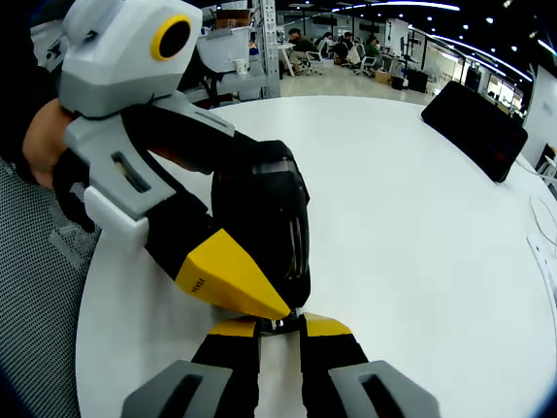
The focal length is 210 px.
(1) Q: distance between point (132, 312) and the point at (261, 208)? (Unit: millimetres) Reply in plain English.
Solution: Point (132, 312) and the point at (261, 208) sit about 140mm from each other.
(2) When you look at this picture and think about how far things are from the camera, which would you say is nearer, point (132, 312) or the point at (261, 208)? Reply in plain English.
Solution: Between the point at (261, 208) and point (132, 312), the nearer to the camera turns out to be the point at (261, 208).
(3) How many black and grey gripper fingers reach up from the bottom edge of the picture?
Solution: There are two gripper fingers at the bottom edge.
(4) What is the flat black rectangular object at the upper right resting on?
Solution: the white table
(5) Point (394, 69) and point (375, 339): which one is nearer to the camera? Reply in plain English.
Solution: From the camera's viewpoint, the closer of point (394, 69) and point (375, 339) is point (375, 339).
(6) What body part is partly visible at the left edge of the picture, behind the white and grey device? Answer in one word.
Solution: Hand
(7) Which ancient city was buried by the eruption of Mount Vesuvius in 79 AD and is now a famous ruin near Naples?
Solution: The city was Pompeii.
